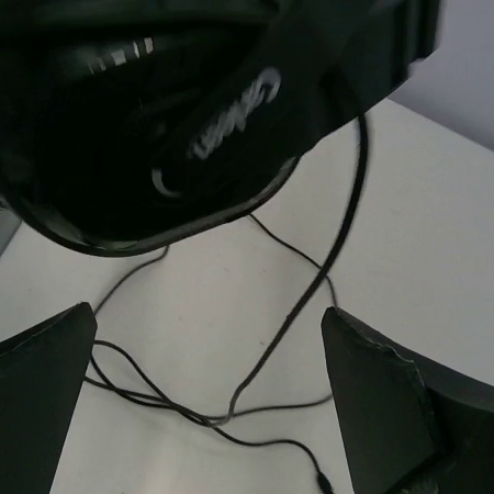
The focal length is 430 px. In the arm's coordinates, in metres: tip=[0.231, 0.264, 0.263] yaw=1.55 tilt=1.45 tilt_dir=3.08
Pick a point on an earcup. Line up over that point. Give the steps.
Earcup: at (127, 120)
Where the gripper would land: (106, 437)
Error right in the picture ~ -0.041 m, after correcting for the viewing angle (in raw pixels, the point is right of the landing spot)
Error up in the picture ~ 0.008 m
Picture right, in the arm's axes = (cos(yaw), sin(yaw)) = (cos(1.55), sin(1.55)) = (0.021, 1.000)
Picture up, in the arm's axes = (-sin(yaw), cos(yaw)) = (-1.000, 0.021)
Move = error right * picture right + error up * picture up = -0.041 * (0.021, 1.000) + 0.008 * (-1.000, 0.021) = (-0.009, -0.041) m
New position = tip + move = (0.231, 0.264) + (-0.009, -0.041) = (0.222, 0.223) m
Distance to move = sqrt((-0.009)**2 + (-0.041)**2) = 0.042 m
Lined up before the move (within 0.02 m)? 0.042 >= 0.02, so no
